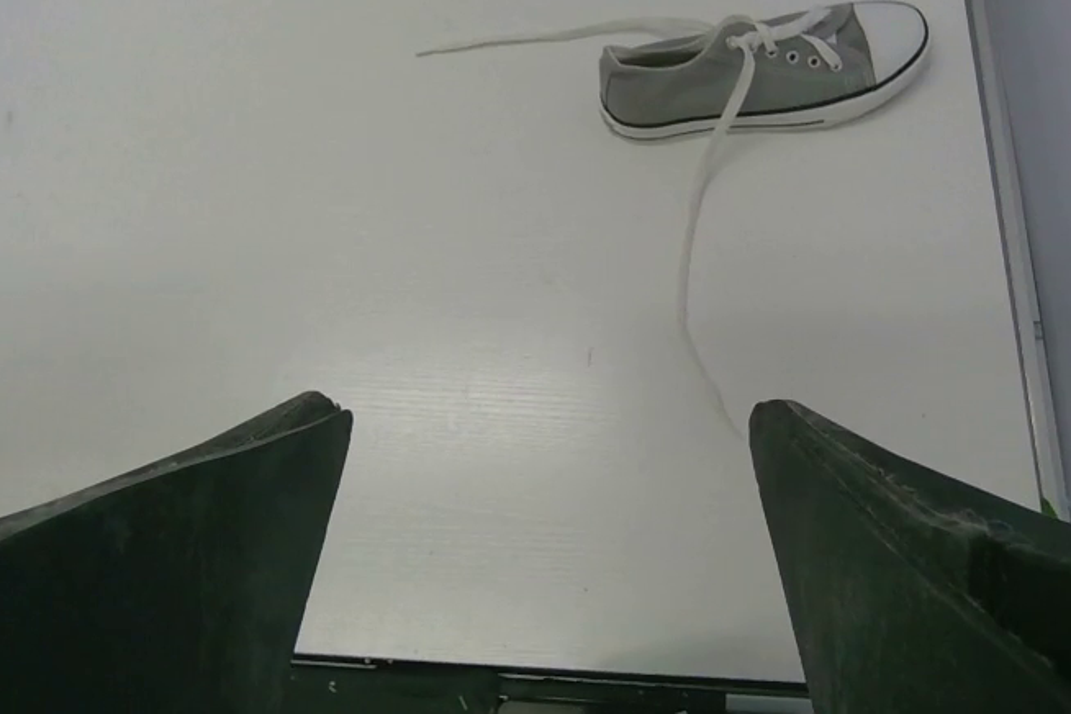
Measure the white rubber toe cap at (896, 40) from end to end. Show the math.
Physical size ≈ 5.4 cm
Opposite edges: (886, 2), (904, 67)
Apparent size = sqrt((904 - 886)^2 + (67 - 2)^2) = 67 px
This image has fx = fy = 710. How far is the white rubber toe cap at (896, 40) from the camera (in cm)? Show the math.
Depth = focal length * physical size / apparent size = 710 * 5.4 / 67 = 57.2 cm
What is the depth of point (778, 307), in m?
0.517
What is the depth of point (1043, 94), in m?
0.542
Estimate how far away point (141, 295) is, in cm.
57.3
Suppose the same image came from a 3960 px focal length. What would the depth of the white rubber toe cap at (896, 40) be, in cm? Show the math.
Depth = focal length * physical size / apparent size = 3960 * 5.4 / 67 = 319.2 cm
